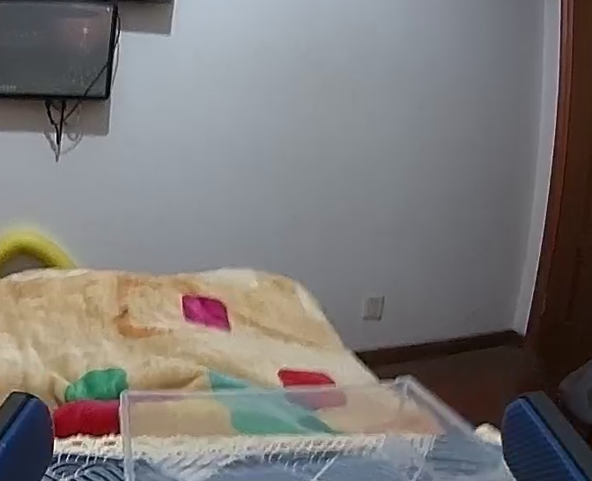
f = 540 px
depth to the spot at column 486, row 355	237 cm
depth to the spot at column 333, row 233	196 cm
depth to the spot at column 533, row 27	219 cm
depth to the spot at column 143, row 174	163 cm
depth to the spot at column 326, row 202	192 cm
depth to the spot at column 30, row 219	151 cm
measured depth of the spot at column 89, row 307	85 cm
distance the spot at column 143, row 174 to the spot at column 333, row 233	72 cm
